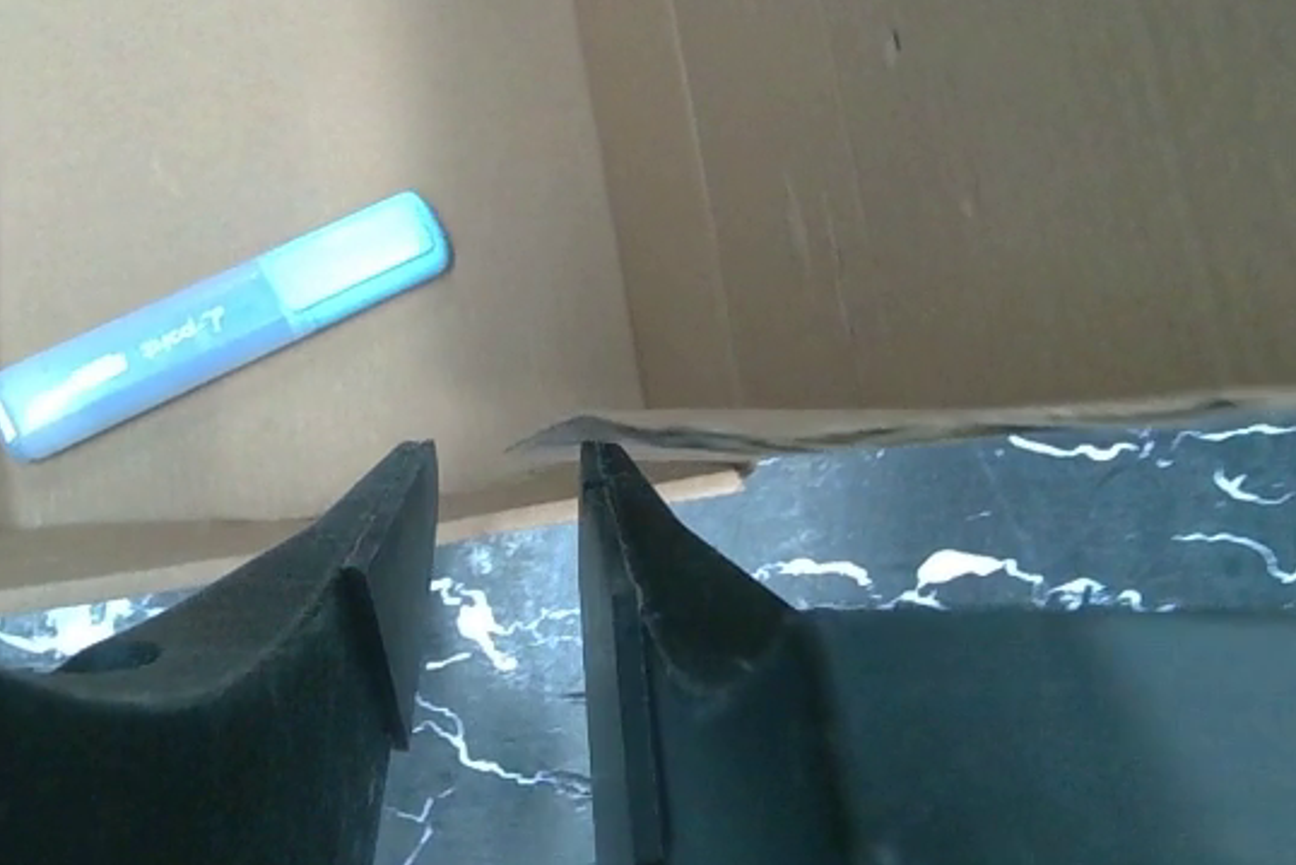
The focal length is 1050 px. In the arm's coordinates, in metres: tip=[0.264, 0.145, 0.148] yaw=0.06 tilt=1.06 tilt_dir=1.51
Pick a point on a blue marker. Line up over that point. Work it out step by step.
Blue marker: pixel (181, 343)
Going straight down, the gripper lands at: (412, 494)
Gap right in the image ≈ -0.059 m
Gap up in the image ≈ 0.037 m
Image right, in the arm's axes = (cos(yaw), sin(yaw)) = (cos(0.06), sin(0.06)) = (0.998, 0.060)
Image up, in the arm's axes = (-sin(yaw), cos(yaw)) = (-0.060, 0.998)
Move = gap right · image right + gap up · image up = -0.059 · (0.998, 0.060) + 0.037 · (-0.060, 0.998) = (-0.061, 0.033) m
New position = tip + move = (0.264, 0.145) + (-0.061, 0.033) = (0.203, 0.178) m
Length of the move = √((-0.061)² + 0.033²) = 0.069 m
Lined up already (within 0.02 m)? 0.069 ≥ 0.02, so no
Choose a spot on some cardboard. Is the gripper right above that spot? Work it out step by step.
Cardboard: pixel (755, 102)
Going straight down, the gripper lands at: (412, 494)
Gap right in the image ≈ 0.052 m
Gap up in the image ≈ 0.070 m
Image right, in the arm's axes = (cos(yaw), sin(yaw)) = (cos(0.06), sin(0.06)) = (0.998, 0.060)
Image up, in the arm's axes = (-sin(yaw), cos(yaw)) = (-0.060, 0.998)
Move = gap right · image right + gap up · image up = 0.052 · (0.998, 0.060) + 0.070 · (-0.060, 0.998) = (0.048, 0.073) m
New position = tip + move = (0.264, 0.145) + (0.048, 0.073) = (0.312, 0.218) m
Length of the move = √(0.048² + 0.073²) = 0.087 m
Lined up (within 0.02 m)? 0.087 ≥ 0.02, so no
